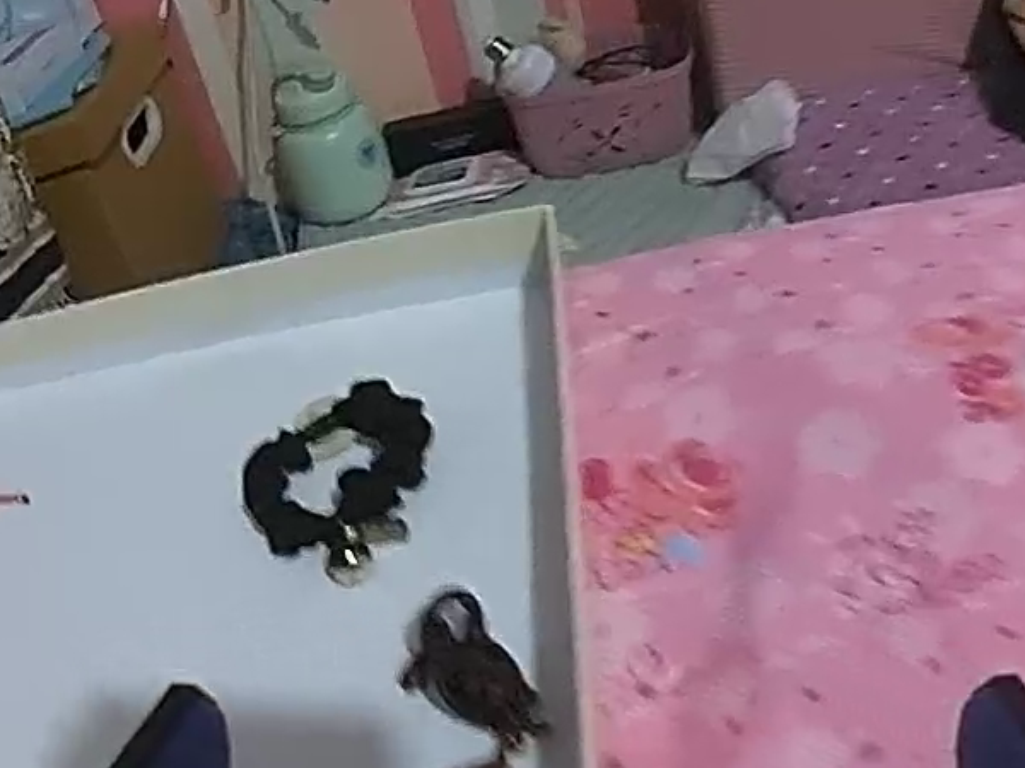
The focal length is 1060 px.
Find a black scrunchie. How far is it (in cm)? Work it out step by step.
Pixel: (390, 420)
Opposite edges: (266, 539), (431, 433)
Size in pixels = sqrt((431 - 266)**2 + (539 - 433)**2) = 196 px
Physical size ~ 6.3 cm
Distance = focal length * physical size / size in pixels = 1060 * 6.3 / 196 = 34.1 cm
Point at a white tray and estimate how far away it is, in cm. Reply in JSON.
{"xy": [123, 412], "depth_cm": 39.4}
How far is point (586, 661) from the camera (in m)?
0.242
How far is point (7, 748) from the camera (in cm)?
28.6
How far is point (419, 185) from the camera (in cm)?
111.0
